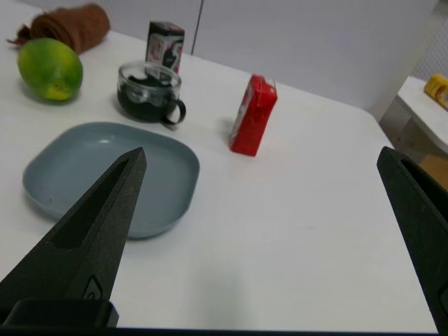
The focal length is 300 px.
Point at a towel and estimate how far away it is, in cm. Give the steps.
Pixel: (69, 25)
Endpoints: (9, 40), (110, 25)
Size in pixels = sqrt((110 - 9)**2 + (40 - 25)**2) = 102 px
True size ~ 15.5 cm
Depth = focal length * true size / size in pixels = 300 * 15.5 / 102 = 45.6 cm
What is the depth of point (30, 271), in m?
0.065
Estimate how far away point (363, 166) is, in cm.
45.8
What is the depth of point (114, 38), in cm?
57.6
